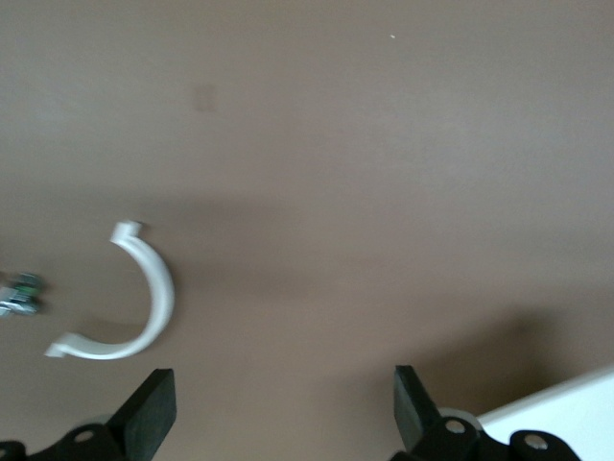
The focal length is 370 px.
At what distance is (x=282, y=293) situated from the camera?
455mm

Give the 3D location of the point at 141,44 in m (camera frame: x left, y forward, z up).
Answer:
(0.183, 0.400, 0.206)

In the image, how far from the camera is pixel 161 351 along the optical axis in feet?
1.544

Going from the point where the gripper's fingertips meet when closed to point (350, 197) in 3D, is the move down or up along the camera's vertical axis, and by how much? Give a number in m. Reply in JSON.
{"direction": "up", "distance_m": 0.105}

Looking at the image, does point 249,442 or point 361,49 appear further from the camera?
point 249,442

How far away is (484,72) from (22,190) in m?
0.543

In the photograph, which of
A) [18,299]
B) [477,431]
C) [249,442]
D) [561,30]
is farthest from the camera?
[249,442]

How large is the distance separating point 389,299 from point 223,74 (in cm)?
32.3

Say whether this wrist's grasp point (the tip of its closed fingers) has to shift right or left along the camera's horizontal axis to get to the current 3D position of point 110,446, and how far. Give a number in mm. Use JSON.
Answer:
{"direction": "left", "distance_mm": 43}

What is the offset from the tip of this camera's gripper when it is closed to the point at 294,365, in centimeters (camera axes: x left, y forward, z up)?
(1.0, 31.0, -10.5)

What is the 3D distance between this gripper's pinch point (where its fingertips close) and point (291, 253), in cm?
28.4

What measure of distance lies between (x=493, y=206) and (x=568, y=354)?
0.725 feet

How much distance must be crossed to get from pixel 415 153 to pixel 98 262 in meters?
0.399

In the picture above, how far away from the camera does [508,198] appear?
431mm

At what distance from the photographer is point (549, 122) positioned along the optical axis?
414 millimetres

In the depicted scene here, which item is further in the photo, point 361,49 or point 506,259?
point 506,259

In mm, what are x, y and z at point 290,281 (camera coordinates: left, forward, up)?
(24, 452, -57)

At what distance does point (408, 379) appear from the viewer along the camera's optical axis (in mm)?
134

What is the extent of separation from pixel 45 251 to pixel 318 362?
1.186ft

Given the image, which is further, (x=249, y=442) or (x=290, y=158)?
(x=249, y=442)

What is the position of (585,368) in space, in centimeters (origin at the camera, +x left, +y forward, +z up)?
(-35.4, 47.3, -17.1)

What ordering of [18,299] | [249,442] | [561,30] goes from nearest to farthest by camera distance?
[561,30]
[18,299]
[249,442]

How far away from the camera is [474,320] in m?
0.461

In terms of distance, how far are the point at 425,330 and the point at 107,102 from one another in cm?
46.0

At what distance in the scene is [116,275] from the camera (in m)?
0.451

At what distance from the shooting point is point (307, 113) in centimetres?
41.4

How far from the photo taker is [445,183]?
42.9 centimetres
